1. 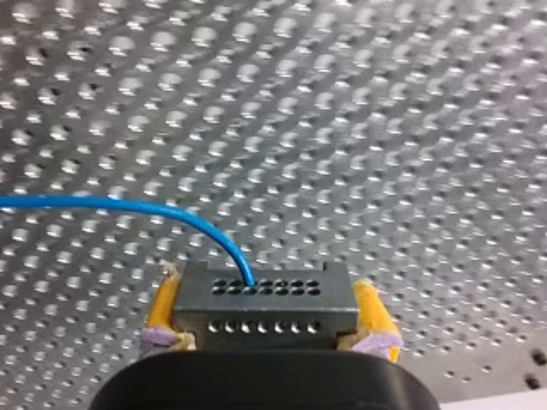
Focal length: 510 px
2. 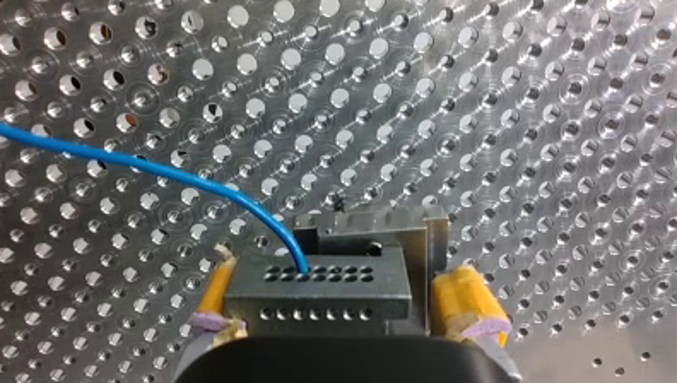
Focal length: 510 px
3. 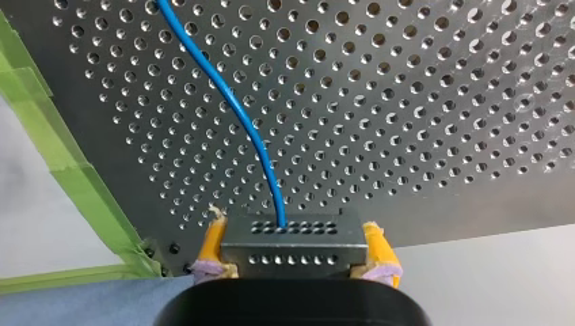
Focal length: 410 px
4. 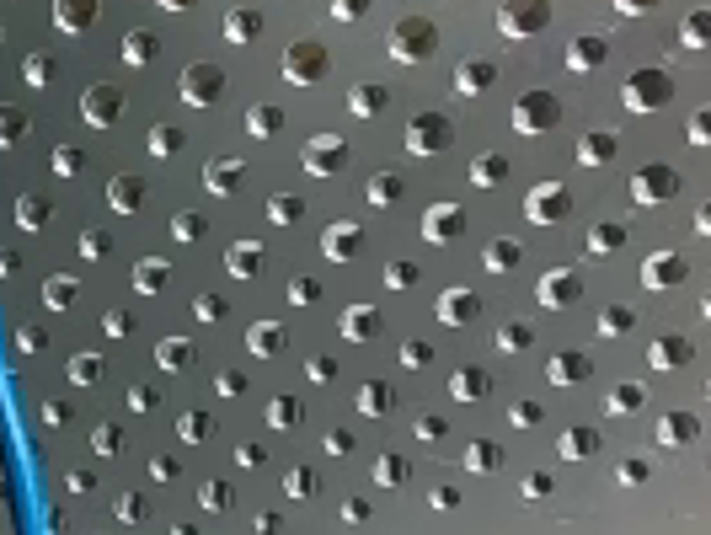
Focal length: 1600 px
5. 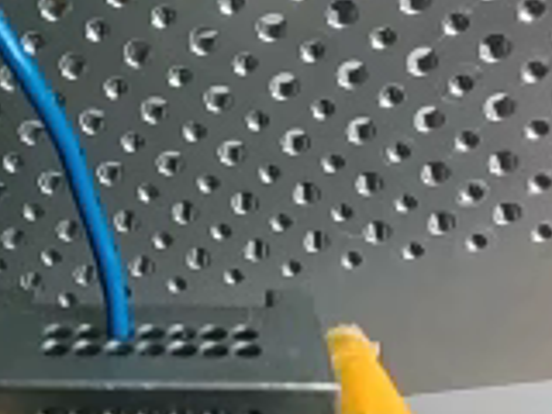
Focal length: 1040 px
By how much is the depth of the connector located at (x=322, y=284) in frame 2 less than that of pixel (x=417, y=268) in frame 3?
11.6 inches
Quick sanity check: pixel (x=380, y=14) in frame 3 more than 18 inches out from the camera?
No
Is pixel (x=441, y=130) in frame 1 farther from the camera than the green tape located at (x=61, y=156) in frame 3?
No
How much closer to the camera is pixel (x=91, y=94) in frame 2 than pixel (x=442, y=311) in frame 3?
8.3 inches
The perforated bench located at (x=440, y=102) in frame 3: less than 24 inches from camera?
Yes
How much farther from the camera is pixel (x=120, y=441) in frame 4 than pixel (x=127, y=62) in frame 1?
4.1 inches
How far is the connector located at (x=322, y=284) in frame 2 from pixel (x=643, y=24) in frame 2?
Approximately 8.3 inches
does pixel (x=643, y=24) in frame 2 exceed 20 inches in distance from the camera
No
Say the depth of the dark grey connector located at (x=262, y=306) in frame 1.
Approximately 4.5 inches
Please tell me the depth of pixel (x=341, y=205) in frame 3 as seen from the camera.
Approximately 14.3 inches
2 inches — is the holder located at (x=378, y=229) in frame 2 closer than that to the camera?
No
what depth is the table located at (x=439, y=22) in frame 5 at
Approximately 12.0 inches
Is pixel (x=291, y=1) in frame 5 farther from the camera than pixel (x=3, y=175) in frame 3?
No
